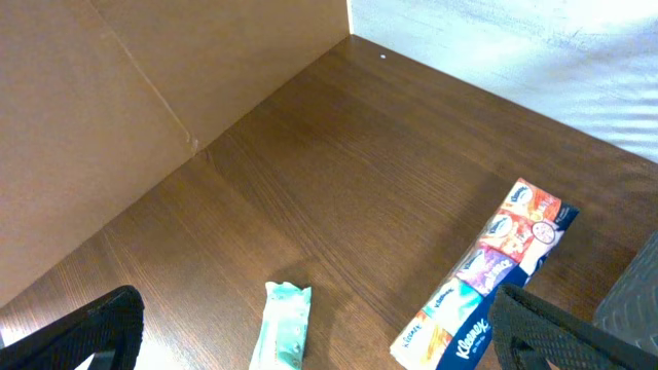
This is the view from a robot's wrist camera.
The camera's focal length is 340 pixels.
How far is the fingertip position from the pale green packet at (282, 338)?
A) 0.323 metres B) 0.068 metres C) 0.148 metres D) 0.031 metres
A
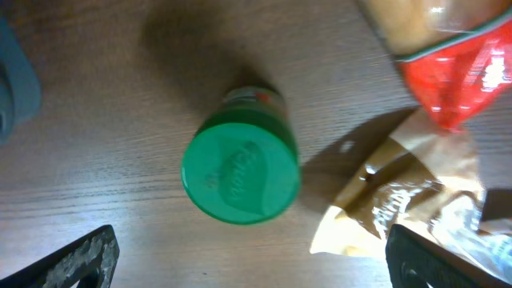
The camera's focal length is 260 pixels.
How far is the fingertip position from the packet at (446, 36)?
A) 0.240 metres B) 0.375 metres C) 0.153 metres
C
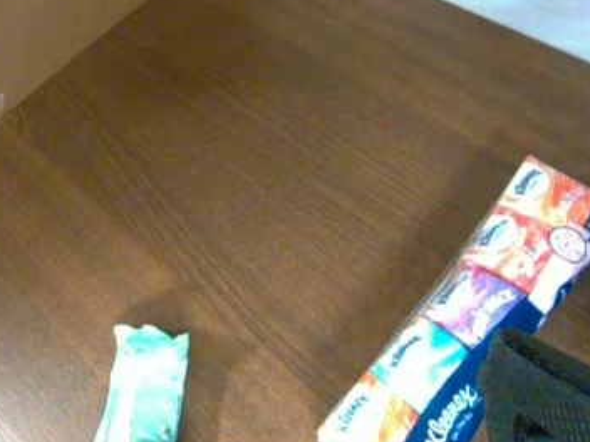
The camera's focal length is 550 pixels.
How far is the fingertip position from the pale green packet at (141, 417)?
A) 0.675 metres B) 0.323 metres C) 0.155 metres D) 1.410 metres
B
